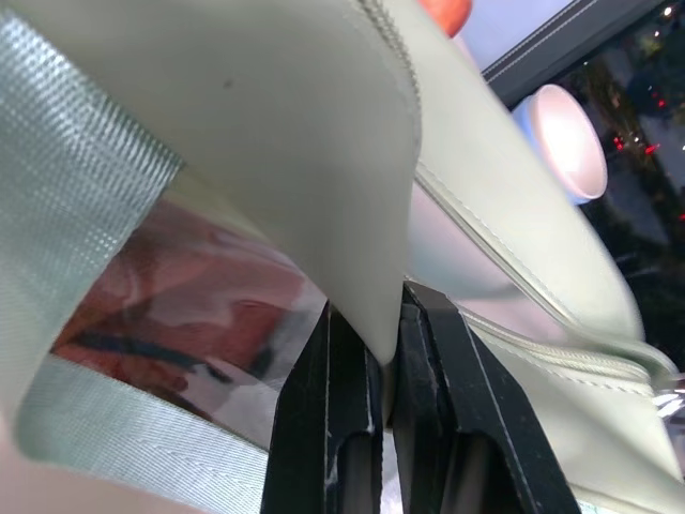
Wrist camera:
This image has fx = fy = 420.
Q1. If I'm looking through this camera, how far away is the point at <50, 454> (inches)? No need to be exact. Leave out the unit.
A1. 3

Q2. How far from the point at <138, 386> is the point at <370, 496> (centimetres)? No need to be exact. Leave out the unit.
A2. 6

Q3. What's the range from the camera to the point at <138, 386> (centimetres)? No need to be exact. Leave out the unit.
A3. 10

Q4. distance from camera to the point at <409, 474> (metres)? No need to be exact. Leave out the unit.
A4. 0.06

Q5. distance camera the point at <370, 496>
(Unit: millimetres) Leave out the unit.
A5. 62

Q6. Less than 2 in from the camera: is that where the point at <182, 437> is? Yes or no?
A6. No.

